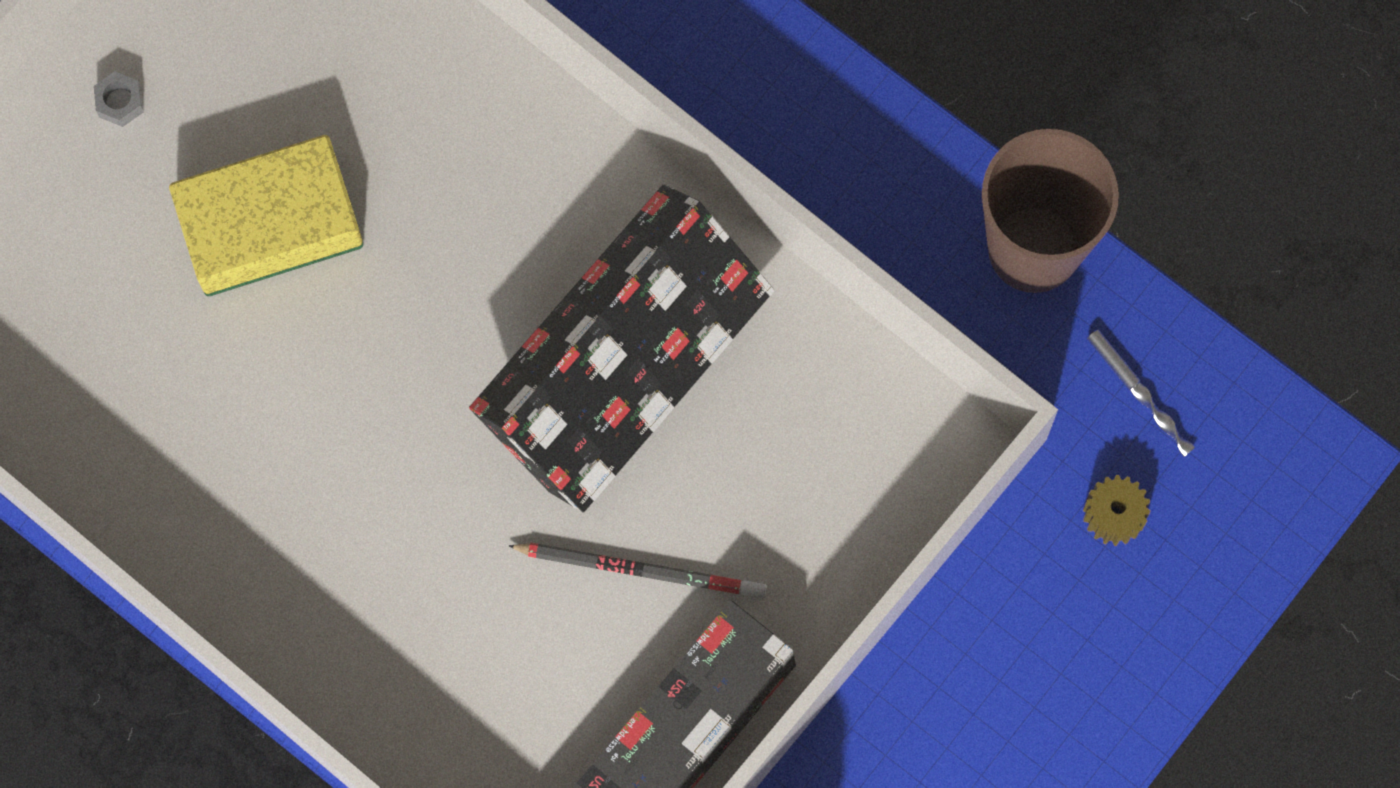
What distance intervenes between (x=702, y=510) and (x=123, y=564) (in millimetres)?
325

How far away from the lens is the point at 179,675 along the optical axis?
3.021 m

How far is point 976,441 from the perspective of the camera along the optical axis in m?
2.156

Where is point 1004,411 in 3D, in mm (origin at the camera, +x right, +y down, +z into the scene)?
(170, 10, 2139)

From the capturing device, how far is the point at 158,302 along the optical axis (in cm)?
217.7

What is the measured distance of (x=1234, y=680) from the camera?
9.899ft

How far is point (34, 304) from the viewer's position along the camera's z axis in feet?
7.142

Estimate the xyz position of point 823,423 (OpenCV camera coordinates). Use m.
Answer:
(0.070, 0.017, 2.159)

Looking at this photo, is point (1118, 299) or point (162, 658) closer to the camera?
point (1118, 299)

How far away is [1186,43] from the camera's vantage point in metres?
3.139

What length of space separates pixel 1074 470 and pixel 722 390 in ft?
0.666

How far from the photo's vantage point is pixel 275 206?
7.069 ft

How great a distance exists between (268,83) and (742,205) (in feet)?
0.930

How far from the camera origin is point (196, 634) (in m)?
2.060

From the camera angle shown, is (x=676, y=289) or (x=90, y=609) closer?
(x=676, y=289)

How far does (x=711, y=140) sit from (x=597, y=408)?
0.162 metres

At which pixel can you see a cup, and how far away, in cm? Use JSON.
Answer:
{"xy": [1046, 207], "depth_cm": 218.2}
